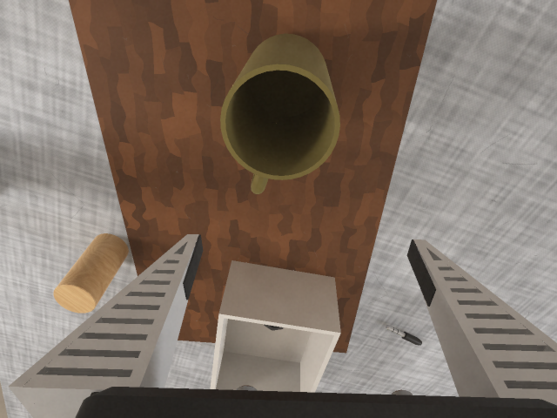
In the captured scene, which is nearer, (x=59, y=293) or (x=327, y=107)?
(x=327, y=107)

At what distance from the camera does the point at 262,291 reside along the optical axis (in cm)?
38.4

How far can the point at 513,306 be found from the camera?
0.43 meters

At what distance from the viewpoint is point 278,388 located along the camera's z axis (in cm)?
48.0

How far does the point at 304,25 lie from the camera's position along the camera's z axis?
27.3cm

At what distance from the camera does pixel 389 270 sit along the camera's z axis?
1.350 ft

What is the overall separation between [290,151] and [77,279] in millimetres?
252

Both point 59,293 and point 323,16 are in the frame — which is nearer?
point 323,16

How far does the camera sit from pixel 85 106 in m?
0.32

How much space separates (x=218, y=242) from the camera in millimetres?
401

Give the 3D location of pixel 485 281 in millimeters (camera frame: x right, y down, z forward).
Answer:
(245, 86, 413)

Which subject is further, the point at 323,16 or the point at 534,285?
the point at 534,285

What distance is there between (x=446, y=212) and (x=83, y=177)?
14.91 inches

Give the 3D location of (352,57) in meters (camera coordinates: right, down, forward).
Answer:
(0.060, -0.123, 0.285)

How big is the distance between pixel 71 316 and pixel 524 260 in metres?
0.58

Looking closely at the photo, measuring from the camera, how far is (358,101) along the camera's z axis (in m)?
0.30

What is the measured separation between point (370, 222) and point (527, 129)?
0.534 feet
